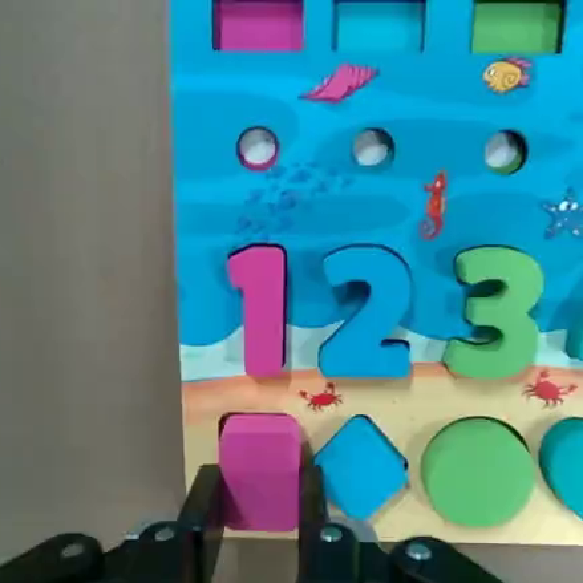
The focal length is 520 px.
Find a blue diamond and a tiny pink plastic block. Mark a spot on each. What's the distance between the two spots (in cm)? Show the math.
Blue diamond: at (363, 468), depth ≈ 16.1 cm
Tiny pink plastic block: at (259, 444), depth ≈ 14.6 cm
Gap across the image ≈ 3.3 cm
Depth gap = 16.1 - 14.6 = 1.5 cm
Straight-line distance = √(gap across the image² + depth gap²) = √(3.3² + 1.5²) = 3.6 cm
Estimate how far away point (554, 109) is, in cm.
14.2
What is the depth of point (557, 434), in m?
0.159
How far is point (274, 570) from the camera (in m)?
0.180
